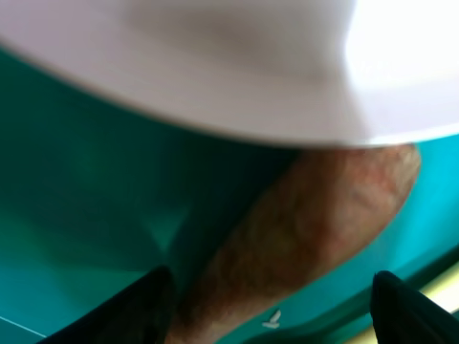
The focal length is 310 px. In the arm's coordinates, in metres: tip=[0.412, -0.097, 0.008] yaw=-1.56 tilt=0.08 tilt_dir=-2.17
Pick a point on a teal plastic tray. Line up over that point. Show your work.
Teal plastic tray: pixel (63, 191)
Going straight down, the gripper lands at: (271, 282)
Offset right in the picture ≈ -0.058 m
Offset up in the picture ≈ 0.028 m
Picture right, in the arm's axes = (cos(yaw), sin(yaw)) = (cos(-1.56), sin(-1.56)) = (0.011, -1.000)
Picture up, in the arm's axes = (-sin(yaw), cos(yaw)) = (1.000, 0.011)
Move = offset right * picture right + offset up * picture up = -0.058 * (0.011, -1.000) + 0.028 * (1.000, 0.011) = (0.027, 0.058) m
Target = tip + move = (0.412, -0.097) + (0.027, 0.058) = (0.439, -0.039) m
Length of the move = sqrt(0.027^2 + 0.058^2) = 0.064 m
Lined up before the move (within 0.02 m)? 0.064 >= 0.02, so no
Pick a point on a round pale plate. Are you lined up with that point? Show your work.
Round pale plate: pixel (253, 66)
Going straight down, the gripper lands at: (271, 282)
Offset right in the picture ≈ -0.004 m
Offset up in the picture ≈ 0.062 m
Picture right, in the arm's axes = (cos(yaw), sin(yaw)) = (cos(-1.56), sin(-1.56)) = (0.011, -1.000)
Picture up, in the arm's axes = (-sin(yaw), cos(yaw)) = (1.000, 0.011)
Move = offset right * picture right + offset up * picture up = -0.004 * (0.011, -1.000) + 0.062 * (1.000, 0.011) = (0.062, 0.005) m
Target = tip + move = (0.412, -0.097) + (0.062, 0.005) = (0.474, -0.092) m
Length of the move = sqrt(0.062^2 + 0.005^2) = 0.062 m
Lined up (within 0.02 m)? 0.062 >= 0.02, so no
